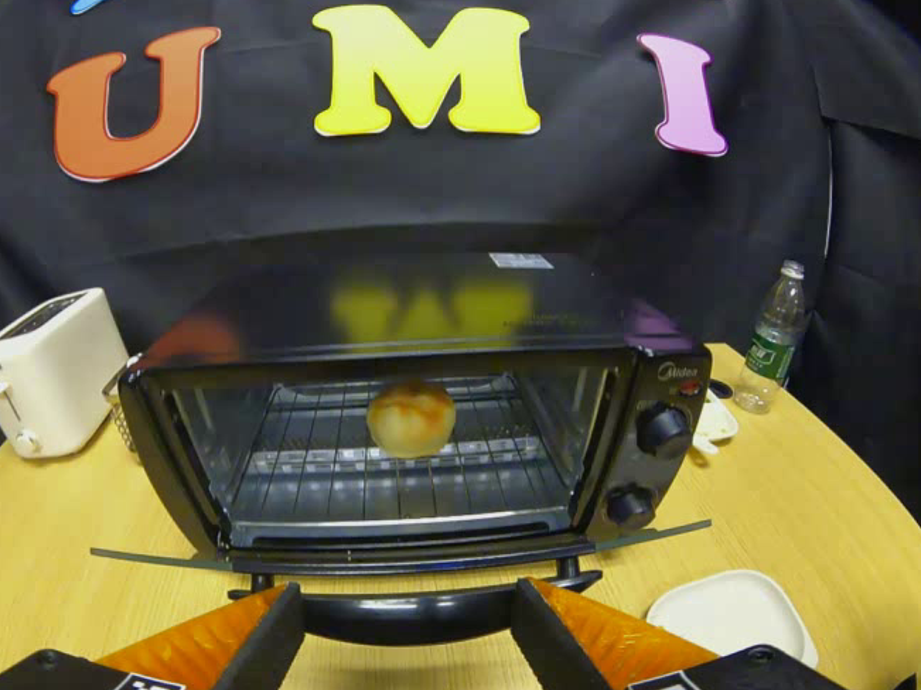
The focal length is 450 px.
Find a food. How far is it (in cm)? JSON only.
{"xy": [410, 414], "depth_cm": 32.0}
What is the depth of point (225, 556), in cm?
27.8
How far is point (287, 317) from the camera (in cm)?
25.3
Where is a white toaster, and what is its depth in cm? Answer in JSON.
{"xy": [45, 365], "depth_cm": 34.7}
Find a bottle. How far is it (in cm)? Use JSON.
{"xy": [781, 323], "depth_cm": 37.3}
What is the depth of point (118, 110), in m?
0.42
